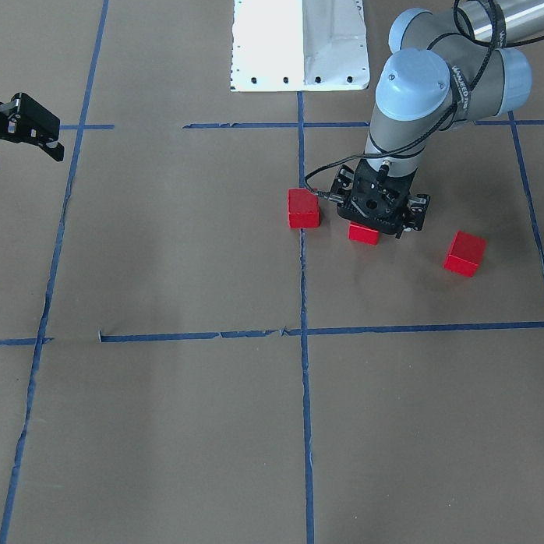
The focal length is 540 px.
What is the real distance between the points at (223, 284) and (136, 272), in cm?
14.2
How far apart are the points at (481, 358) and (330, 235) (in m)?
0.313
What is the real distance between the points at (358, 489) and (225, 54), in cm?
83.3
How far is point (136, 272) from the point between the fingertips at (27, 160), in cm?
24.3
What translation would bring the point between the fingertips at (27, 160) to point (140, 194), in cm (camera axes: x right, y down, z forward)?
5.1, 1.0, 24.4
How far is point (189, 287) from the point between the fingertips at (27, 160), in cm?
28.8
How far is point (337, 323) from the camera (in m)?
0.843
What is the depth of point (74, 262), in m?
0.865
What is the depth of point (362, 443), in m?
0.773
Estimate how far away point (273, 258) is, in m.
0.884
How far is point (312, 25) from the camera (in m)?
0.981
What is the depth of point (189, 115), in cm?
99.4
